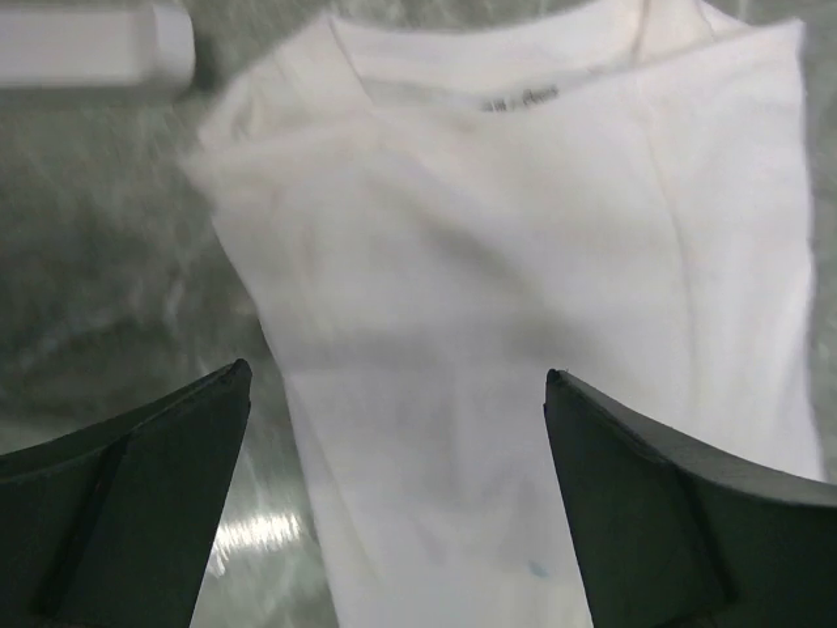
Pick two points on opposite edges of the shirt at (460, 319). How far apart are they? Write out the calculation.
Actual size ≈ 27.6 cm
Opposite edges: (263, 329), (811, 303)
Size in pixels = √((811 − 263)² + (329 − 303)²) = 549 px
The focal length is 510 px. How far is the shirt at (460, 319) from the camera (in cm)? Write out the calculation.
Distance from the camera = focal length × actual size / size in pixels = 510 × 27.6 / 549 = 25.6 cm
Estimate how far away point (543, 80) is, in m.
0.242
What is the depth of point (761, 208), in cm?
25.7
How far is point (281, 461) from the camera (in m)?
0.232
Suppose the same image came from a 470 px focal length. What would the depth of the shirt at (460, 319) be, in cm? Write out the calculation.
Distance from the camera = focal length × actual size / size in pixels = 470 × 27.6 / 549 = 23.6 cm
